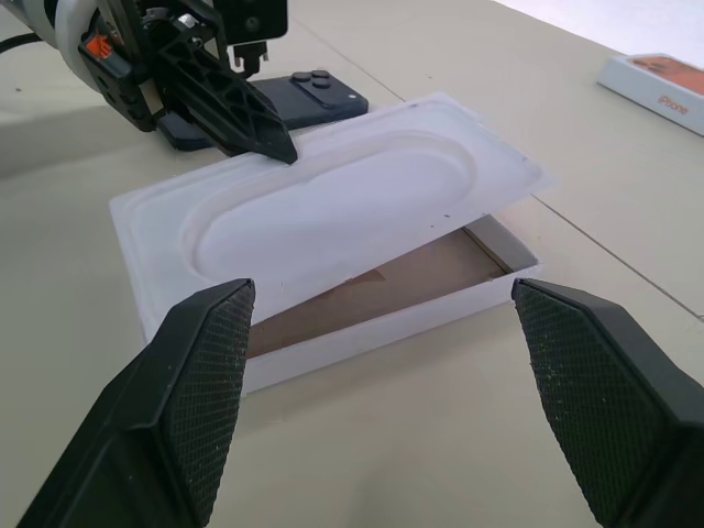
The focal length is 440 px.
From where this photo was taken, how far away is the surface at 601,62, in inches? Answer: 20.8 inches.
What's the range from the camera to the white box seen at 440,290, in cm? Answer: 21.7 centimetres.
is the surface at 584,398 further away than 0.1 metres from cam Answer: Nope.
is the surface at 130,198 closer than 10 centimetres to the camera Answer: Nope.
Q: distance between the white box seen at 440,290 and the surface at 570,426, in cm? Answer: 14.1 centimetres.
